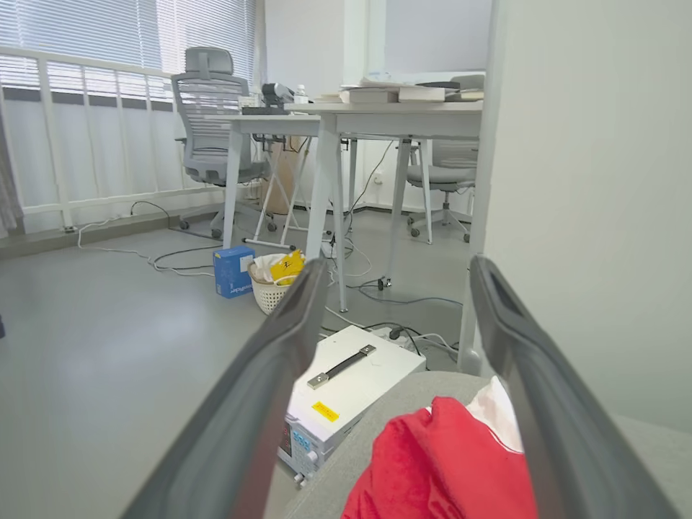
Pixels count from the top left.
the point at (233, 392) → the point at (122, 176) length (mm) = 3069
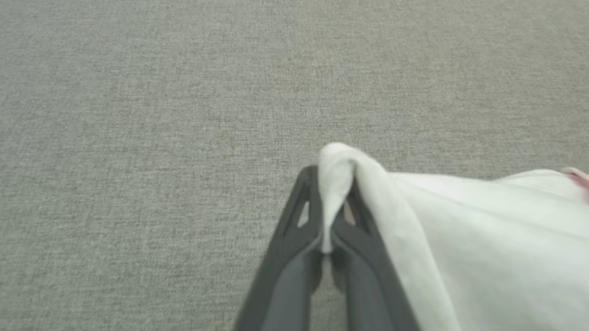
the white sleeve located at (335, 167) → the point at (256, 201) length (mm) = 77
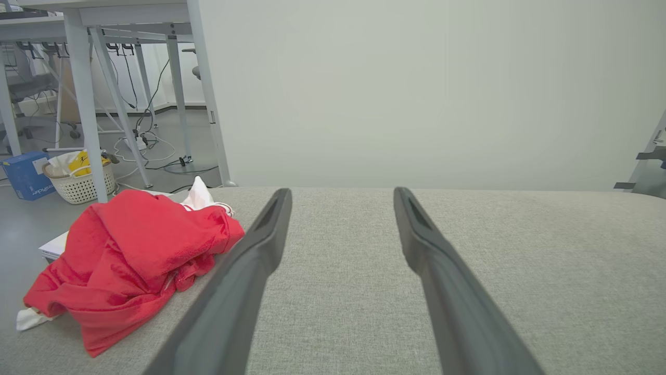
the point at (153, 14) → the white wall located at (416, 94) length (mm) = 759
